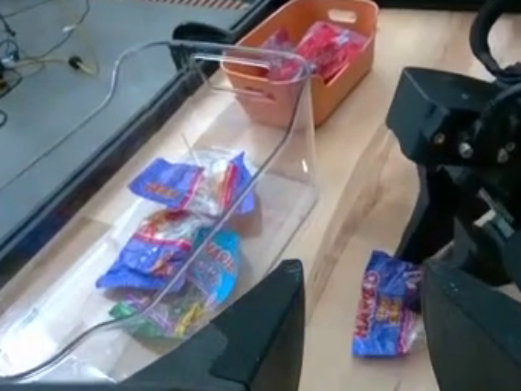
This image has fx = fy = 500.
- TCP to the orange bin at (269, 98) along tool axis: 33.8 centimeters
- the orange bin left or right of hand: left
